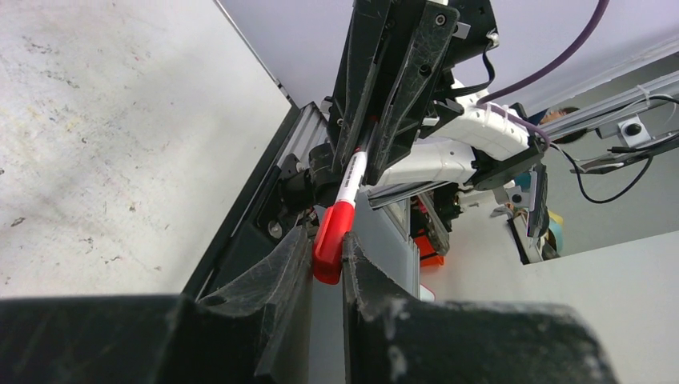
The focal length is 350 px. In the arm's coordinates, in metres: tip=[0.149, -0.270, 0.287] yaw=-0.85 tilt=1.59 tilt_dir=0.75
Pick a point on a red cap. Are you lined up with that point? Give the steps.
Red cap: at (338, 218)
Spot straight below the gripper: (325, 235)
Offset right in the image ≈ 0.001 m
Offset up in the image ≈ 0.007 m
Image right, in the arm's axes = (cos(yaw), sin(yaw)) = (cos(-0.85), sin(-0.85)) = (0.660, -0.751)
Image up, in the arm's axes = (-sin(yaw), cos(yaw)) = (0.751, 0.660)
Move = offset right × image right + offset up × image up = 0.001 × (0.660, -0.751) + 0.007 × (0.751, 0.660) = (0.006, 0.004) m
Target = tip + move = (0.149, -0.270) + (0.006, 0.004) = (0.155, -0.266) m
Length of the move = √(0.006² + 0.004²) = 0.007 m
Lined up (within 0.02 m)? 0.007 < 0.02, so yes
